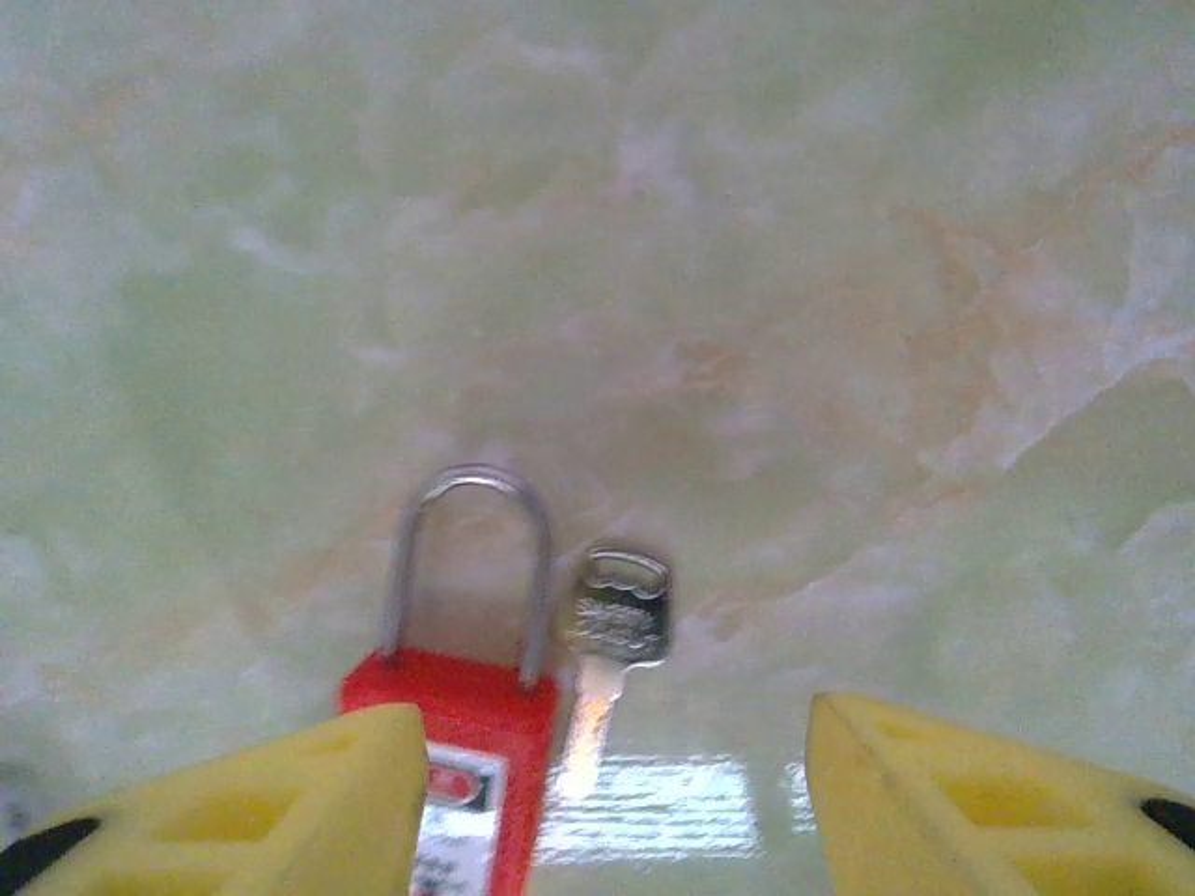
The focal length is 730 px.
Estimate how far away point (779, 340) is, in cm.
13.9
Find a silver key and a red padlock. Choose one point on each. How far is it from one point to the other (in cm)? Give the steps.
Silver key: at (617, 624), depth ≈ 14.6 cm
Red padlock: at (488, 714), depth ≈ 13.0 cm
Difference in the image plane ≈ 2.6 cm
Depth difference = 14.6 - 13.0 = 1.6 cm
Distance = √(difference in the image plane² + depth difference²) = √(2.6² + 1.6²) = 3.1 cm
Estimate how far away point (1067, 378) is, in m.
0.135
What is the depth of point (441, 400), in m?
0.145
